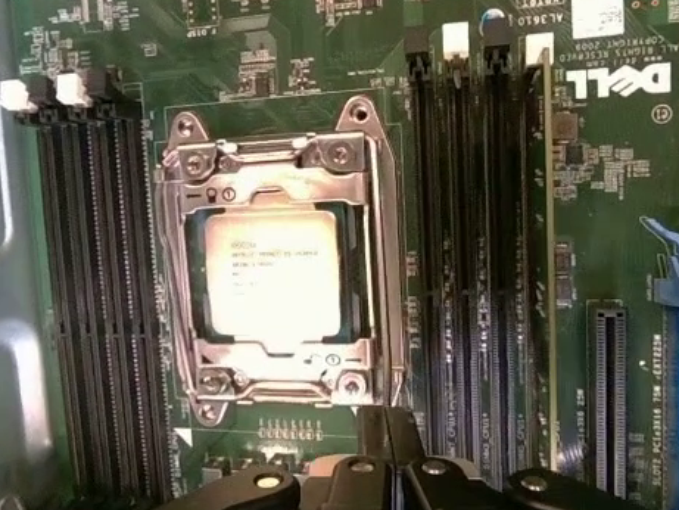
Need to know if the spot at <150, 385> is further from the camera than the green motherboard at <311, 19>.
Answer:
Yes
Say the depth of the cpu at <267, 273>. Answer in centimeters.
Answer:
Roughly 18 cm.
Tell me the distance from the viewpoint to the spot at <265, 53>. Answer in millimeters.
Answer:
It's about 175 mm away.
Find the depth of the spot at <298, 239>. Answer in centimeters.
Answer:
Estimated at 18 cm.
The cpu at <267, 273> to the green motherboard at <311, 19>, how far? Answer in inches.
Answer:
Estimated: 3 in.
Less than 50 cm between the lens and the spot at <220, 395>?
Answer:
Yes
